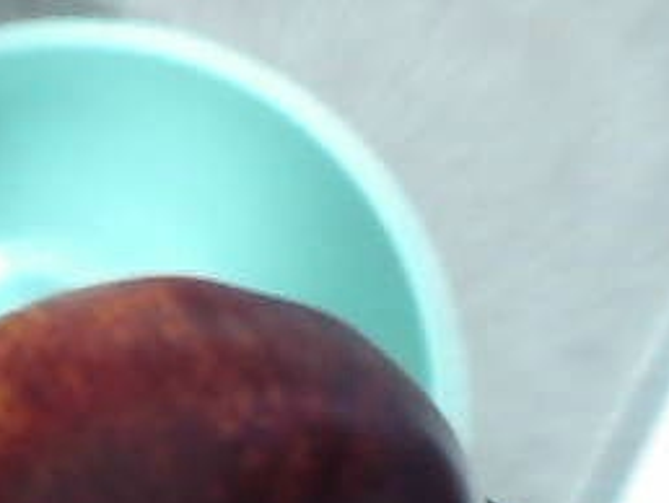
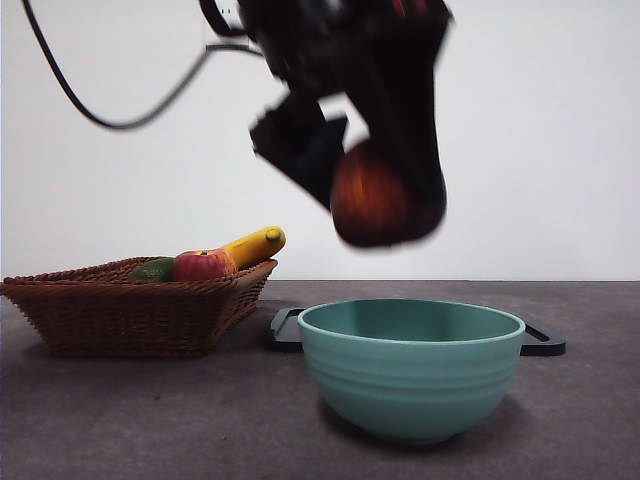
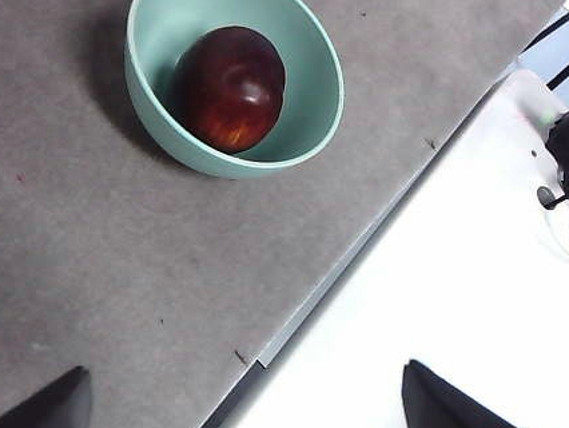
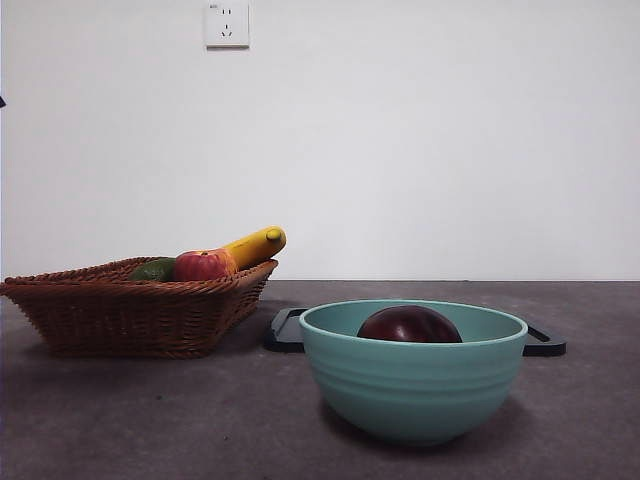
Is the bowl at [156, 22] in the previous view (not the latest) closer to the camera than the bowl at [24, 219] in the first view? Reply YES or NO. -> NO.
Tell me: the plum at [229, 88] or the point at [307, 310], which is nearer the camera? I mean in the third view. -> plum at [229, 88]
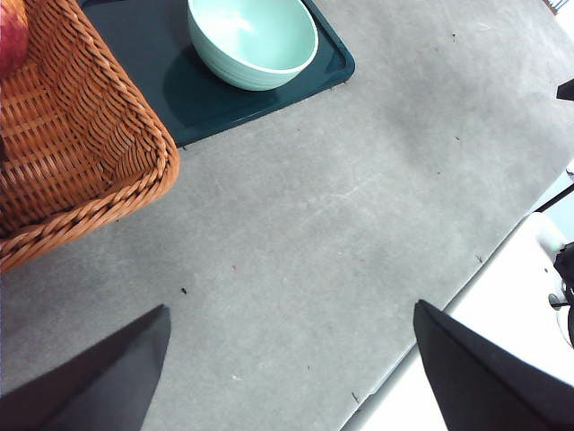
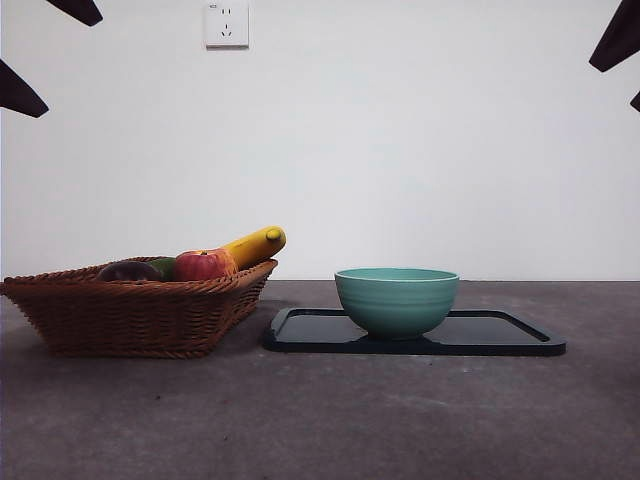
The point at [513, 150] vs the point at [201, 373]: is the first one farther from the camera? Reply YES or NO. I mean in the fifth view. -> YES.
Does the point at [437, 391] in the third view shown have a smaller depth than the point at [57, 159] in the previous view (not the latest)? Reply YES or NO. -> YES.
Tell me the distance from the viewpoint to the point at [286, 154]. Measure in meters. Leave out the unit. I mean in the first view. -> 0.203
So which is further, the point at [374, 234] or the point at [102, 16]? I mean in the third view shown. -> point at [374, 234]
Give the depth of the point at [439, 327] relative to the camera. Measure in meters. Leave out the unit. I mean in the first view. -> 0.208
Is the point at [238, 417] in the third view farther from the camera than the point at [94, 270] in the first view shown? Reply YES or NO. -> YES.
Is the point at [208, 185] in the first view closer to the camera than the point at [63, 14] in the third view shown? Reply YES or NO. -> YES.
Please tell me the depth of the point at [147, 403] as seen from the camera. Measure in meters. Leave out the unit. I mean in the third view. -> 0.281
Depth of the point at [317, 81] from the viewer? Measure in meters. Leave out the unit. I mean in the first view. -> 0.253
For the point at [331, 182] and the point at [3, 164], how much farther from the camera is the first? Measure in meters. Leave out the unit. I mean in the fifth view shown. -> 0.131
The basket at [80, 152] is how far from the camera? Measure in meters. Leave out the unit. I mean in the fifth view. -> 0.299
